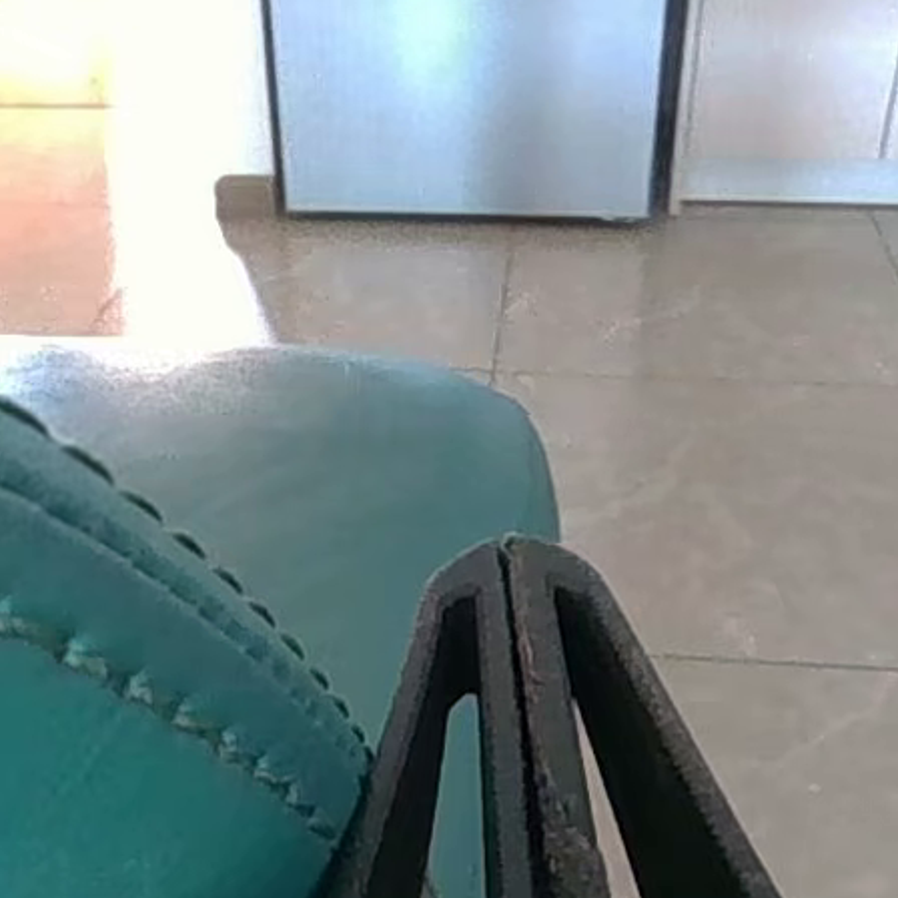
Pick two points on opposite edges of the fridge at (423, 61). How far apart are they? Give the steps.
Physical size ≈ 65.3 cm
Endpoints: (269, 61), (676, 61)
Apparent size = 676 − 269 = 407 px
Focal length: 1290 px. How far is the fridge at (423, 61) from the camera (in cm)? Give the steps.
Distance from the camera = focal length × physical size ÷ apparent size = 1290 × 65.3 ÷ 407 = 207.0 cm
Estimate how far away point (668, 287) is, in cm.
198.2
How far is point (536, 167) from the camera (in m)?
2.121
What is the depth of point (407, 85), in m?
2.079
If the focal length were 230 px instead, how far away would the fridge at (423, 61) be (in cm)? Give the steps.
Distance from the camera = focal length × physical size ÷ apparent size = 230 × 65.3 ÷ 407 = 36.9 cm
